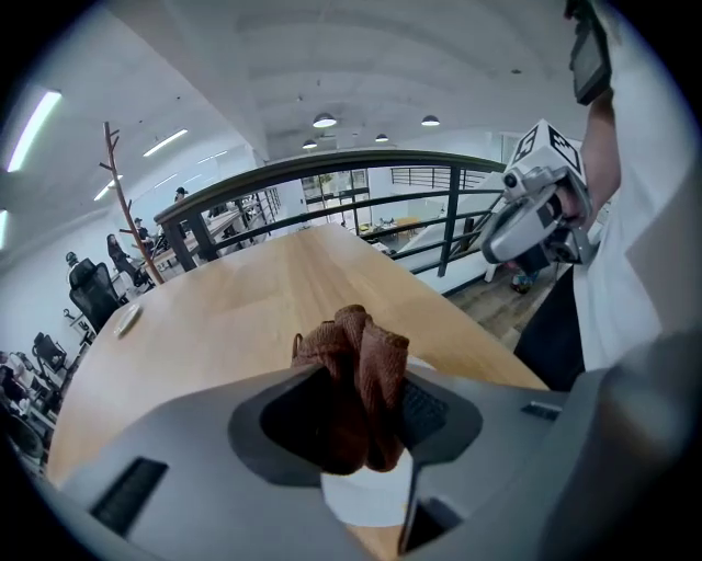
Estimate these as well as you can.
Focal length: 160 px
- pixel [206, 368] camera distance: 0.18 metres
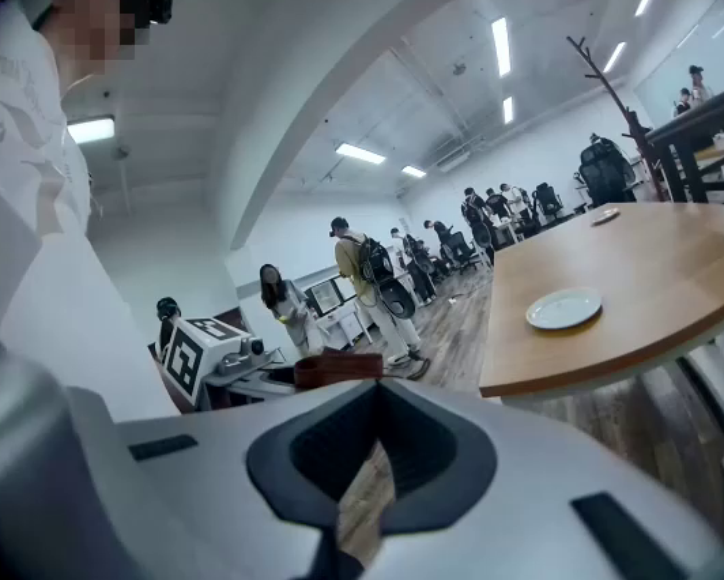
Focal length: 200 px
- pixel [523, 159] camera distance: 3.66 metres
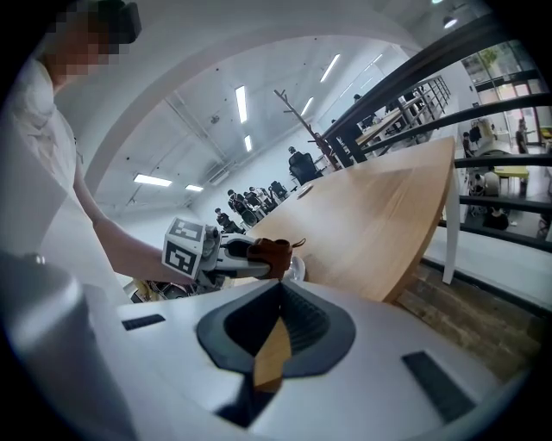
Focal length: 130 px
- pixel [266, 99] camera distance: 3.25 metres
